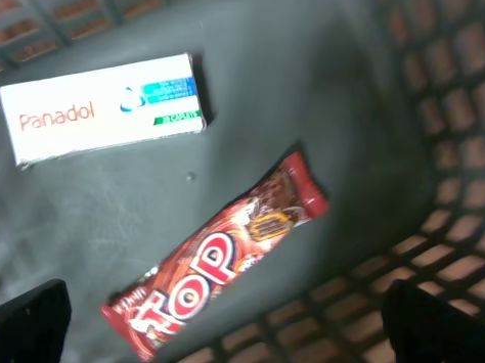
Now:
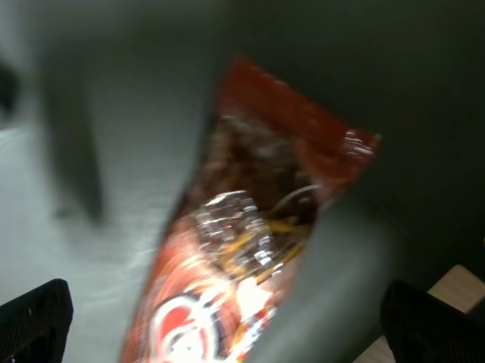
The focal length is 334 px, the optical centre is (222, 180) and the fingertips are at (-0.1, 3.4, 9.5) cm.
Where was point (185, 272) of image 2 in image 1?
[232, 224]
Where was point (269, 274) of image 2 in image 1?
[267, 238]
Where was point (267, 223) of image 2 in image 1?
[279, 213]
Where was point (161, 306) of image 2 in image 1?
[212, 234]
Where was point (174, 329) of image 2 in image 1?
[212, 247]
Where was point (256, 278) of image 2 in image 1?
[260, 238]
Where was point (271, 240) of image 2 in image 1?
[276, 222]
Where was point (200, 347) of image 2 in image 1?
[220, 259]
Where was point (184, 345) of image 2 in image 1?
[214, 256]
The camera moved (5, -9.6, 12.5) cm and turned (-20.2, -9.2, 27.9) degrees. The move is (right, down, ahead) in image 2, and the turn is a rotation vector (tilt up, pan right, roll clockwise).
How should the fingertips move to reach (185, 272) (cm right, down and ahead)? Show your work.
In image 1: (232, 224)
Lens distortion: small
Corrected for the turn = (232, 224) rotated by (20.2, 9.2, -27.9) degrees = (277, 85)
Parallax in y = 85 - 272 = -187 px
Pixels from centre = 85 - 180 = -95 px
Depth = (focal length * move down - pixels from centre * move ahead) / parallax = (334 * (-9.6) - (-95) * 12.5) / (-187) = (-3206.4 - (-1187.5)) / (-187) = -2018.9 / (-187) = 10.8 cm
Right of the camera = (x - centre x) * depth / focal length = (185 - 222) * 10.8 / 334 = -1.2 cm
Down from the camera = (y - centre y) * depth / focal length = (272 - 180) * 10.8 / 334 = 3.0 cm
Offset = (right, down, depth) - fingertips = (-1.2, 3.0, 10.8) - (-0.1, 3.4, 9.5) = (-1.1, -0.4, 1.3) cm
Would closing now pinch that exact spot? maybe
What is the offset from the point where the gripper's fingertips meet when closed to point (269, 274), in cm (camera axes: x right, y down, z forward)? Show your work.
In image 1: (267, 238)
Lens distortion: small
Corrected for the turn = (267, 238) rotated by (20.2, 9.2, -27.9) degrees = (317, 80)
Parallax in y = 80 - 274 = -194 px
Pixels from centre = 80 - 180 = -100 px
Depth = (focal length * move down - pixels from centre * move ahead) / parallax = (334 * (-9.6) - (-100) * 12.5) / (-194) = (-3206.4 - (-1250)) / (-194) = -1956.4 / (-194) = 10.1 cm
Right of the camera = (x - centre x) * depth / focal length = (269 - 222) * 10.1 / 334 = 1.4 cm
Down from the camera = (y - centre y) * depth / focal length = (274 - 180) * 10.1 / 334 = 2.8 cm
Offset = (right, down, depth) - fingertips = (1.4, 2.8, 10.1) - (-0.1, 3.4, 9.5) = (1.5, -0.6, 0.6) cm
Would closing now pinch that exact spot? maybe
